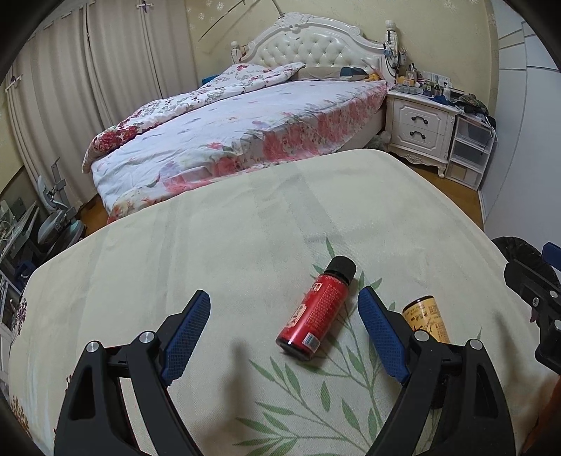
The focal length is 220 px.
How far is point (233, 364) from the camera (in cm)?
11.5
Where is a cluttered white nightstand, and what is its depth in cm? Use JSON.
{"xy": [419, 124], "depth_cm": 111.7}
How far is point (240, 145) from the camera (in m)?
0.449
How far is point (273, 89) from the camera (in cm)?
106.2
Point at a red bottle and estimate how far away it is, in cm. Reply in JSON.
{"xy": [301, 337], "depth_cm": 10.3}
